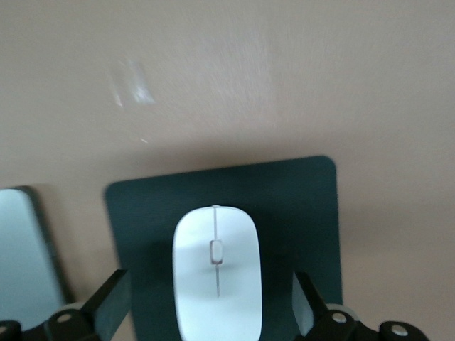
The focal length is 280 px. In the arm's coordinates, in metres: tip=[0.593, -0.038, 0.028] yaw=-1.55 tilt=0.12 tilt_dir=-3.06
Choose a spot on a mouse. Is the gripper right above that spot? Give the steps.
Mouse: at (215, 244)
Where the gripper would land: (213, 262)
Offset right in the picture: about 0.001 m
Offset up in the picture: about 0.011 m
Picture right, in the arm's axes = (cos(yaw), sin(yaw)) = (cos(-1.55), sin(-1.55)) = (0.021, -1.000)
Picture up, in the arm's axes = (-sin(yaw), cos(yaw)) = (1.000, 0.021)
Move = offset right * picture right + offset up * picture up = 0.001 * (0.021, -1.000) + 0.011 * (1.000, 0.021) = (0.011, -0.001) m
Goal = tip + move = (0.593, -0.038) + (0.011, -0.001) = (0.604, -0.039) m
Length of the move = sqrt(0.011^2 + (-0.001)^2) = 0.011 m
Lined up (within 0.02 m)? 0.011 < 0.02, so yes
